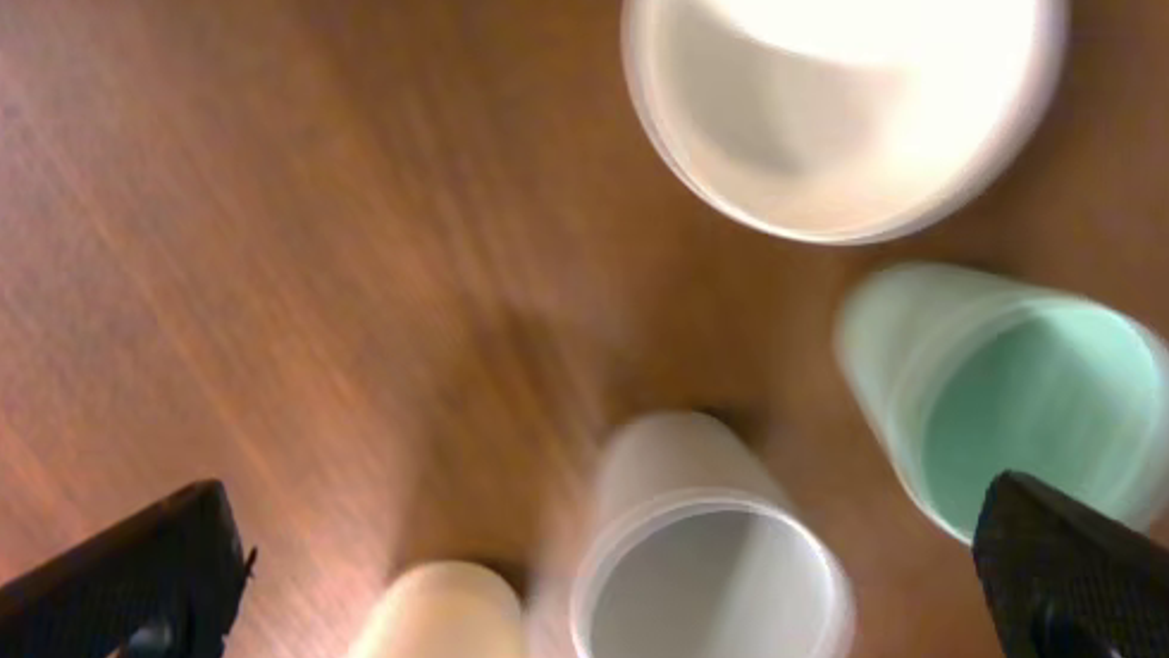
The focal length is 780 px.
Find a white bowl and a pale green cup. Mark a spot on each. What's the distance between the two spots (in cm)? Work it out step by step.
White bowl: at (845, 13), depth ≈ 26.5 cm
Pale green cup: at (1010, 377), depth ≈ 28.0 cm
Difference across the image ≈ 14.3 cm
Depth difference = 28.0 − 26.5 = 1.5 cm
Distance = √(difference across the image² + depth difference²) = √(14.3² + 1.5²) = 14.4 cm
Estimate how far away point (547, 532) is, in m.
0.304
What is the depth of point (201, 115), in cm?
26.4
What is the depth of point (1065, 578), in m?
0.079
